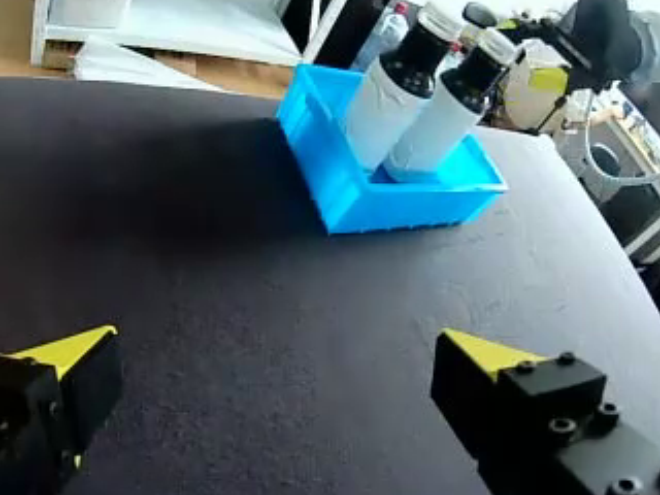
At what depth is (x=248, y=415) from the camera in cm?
27.2

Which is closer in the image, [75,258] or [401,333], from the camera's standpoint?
[75,258]

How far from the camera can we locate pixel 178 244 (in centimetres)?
31.7

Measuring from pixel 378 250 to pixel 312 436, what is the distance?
7.77 inches

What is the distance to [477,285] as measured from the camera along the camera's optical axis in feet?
1.548

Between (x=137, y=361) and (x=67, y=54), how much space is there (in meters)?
1.512

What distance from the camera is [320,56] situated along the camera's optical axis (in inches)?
73.53

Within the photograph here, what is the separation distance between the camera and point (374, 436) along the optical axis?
309 millimetres

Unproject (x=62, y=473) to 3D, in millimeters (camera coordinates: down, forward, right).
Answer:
(50, 68, -52)

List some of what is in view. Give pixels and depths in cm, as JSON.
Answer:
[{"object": "bin", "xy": [390, 188], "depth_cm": 37.3}]

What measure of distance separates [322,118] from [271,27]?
5.358ft

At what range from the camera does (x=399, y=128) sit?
39.7cm

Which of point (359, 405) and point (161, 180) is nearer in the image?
point (359, 405)

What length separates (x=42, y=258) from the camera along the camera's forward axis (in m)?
0.251

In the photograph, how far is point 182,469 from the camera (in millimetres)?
230

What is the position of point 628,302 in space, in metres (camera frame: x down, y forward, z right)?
(0.127, 0.679, 0.564)

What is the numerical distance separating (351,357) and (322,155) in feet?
0.599

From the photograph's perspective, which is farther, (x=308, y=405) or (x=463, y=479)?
(x=463, y=479)
